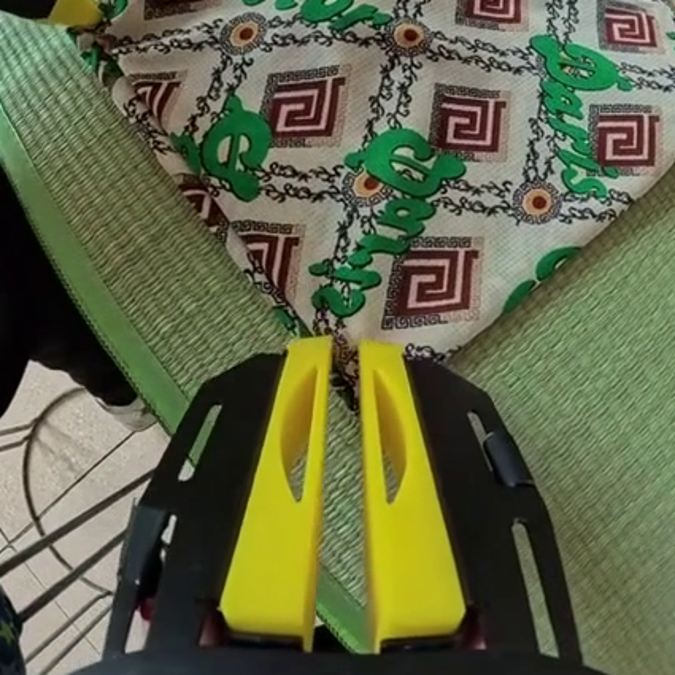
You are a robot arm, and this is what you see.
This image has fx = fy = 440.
**Question:** How far apart are the spot at pixel (x=602, y=186) and the spot at pixel (x=194, y=7) in real space, point to point?
[A] 23.4 centimetres
[B] 13.1 centimetres
**Answer:** [A]

**Question:** distance from camera to the spot at pixel (x=194, y=7)?
[A] 5.4 centimetres
[B] 35.8 centimetres
[C] 19.1 centimetres
[D] 10.2 centimetres
**Answer:** [C]

**Question:** Tell me the distance from the camera to the spot at pixel (x=48, y=210).
[A] 13.8 centimetres
[B] 20.2 centimetres
**Answer:** [B]

**Question:** How far away from the viewer does the spot at pixel (x=602, y=186) sit?
[A] 30.4 centimetres
[B] 13.4 centimetres
[C] 20.2 centimetres
[D] 45.9 centimetres
**Answer:** [C]

**Question:** Depth to the spot at pixel (x=164, y=7), please.
[A] 18.9 centimetres
[B] 27.5 centimetres
**Answer:** [A]

**Question:** What distance separates the spot at pixel (x=227, y=0) from the camera?
[A] 19.1 centimetres
[B] 4.6 centimetres
[C] 9.4 centimetres
[D] 2.3 centimetres
**Answer:** [A]

**Question:** How far off is the spot at pixel (x=496, y=110) from the spot at pixel (x=227, y=0)?
[A] 5.4 centimetres
[B] 15.2 centimetres
[C] 9.0 centimetres
[D] 3.2 centimetres
**Answer:** [B]

